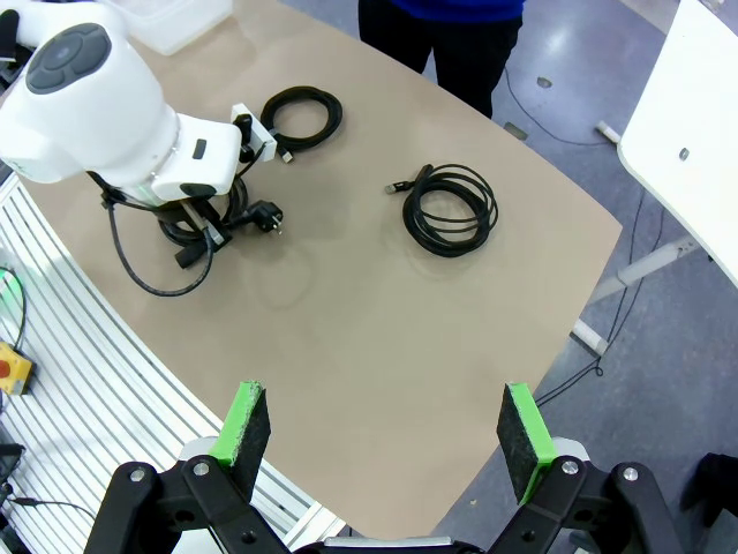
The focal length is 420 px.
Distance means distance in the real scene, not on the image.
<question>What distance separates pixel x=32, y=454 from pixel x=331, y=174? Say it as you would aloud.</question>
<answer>seventy-six centimetres</answer>
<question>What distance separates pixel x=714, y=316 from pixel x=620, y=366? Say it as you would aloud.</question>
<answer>sixty-seven centimetres</answer>
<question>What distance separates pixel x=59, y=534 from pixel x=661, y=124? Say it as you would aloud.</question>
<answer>one hundred forty-six centimetres</answer>
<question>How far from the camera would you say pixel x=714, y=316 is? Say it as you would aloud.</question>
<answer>one hundred fifty-one centimetres</answer>
